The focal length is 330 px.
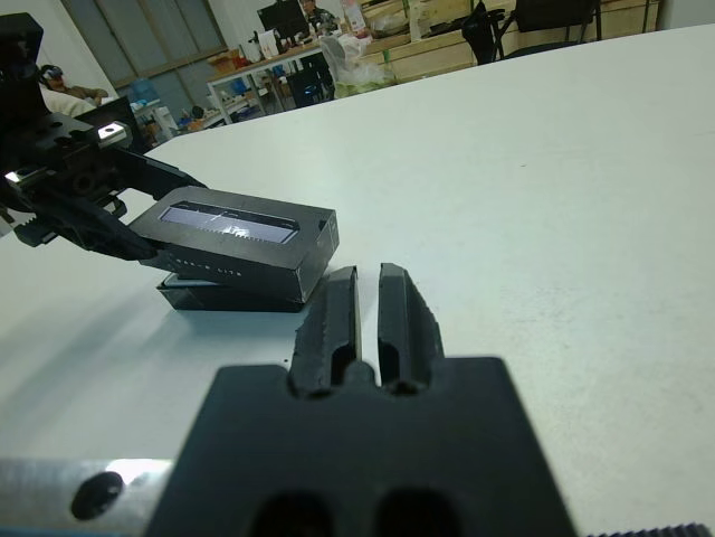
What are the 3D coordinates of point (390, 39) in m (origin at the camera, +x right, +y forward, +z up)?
(0.148, 2.303, 1.725)

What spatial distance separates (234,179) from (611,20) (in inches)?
99.00

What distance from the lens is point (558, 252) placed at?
0.178m

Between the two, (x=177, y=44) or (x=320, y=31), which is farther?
(x=177, y=44)

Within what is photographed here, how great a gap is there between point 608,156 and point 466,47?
229.5 centimetres

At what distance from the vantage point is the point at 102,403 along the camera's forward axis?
18.2 centimetres

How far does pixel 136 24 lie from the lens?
133.77 inches

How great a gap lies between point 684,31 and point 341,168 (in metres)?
0.502

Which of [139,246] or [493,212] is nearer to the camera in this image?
[139,246]

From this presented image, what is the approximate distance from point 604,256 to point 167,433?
0.754 feet

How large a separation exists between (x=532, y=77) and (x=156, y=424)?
530 mm

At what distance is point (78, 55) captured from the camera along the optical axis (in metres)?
2.948

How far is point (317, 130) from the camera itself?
0.515 m

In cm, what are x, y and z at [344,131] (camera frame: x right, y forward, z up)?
(-3.5, 46.9, 22.0)

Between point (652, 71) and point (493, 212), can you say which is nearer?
point (493, 212)

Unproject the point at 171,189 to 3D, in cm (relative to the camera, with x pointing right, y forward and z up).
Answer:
(-14.3, 24.0, 7.1)

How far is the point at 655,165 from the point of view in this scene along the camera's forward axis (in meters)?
0.213

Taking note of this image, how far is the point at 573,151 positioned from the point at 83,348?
0.388 meters

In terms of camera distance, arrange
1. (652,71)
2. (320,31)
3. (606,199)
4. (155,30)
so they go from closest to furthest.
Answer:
(606,199) → (652,71) → (320,31) → (155,30)

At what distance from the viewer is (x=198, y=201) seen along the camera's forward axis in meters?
0.214

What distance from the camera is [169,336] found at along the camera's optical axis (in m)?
0.213

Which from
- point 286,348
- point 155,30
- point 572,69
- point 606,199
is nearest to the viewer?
point 286,348

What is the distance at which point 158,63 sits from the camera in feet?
11.925
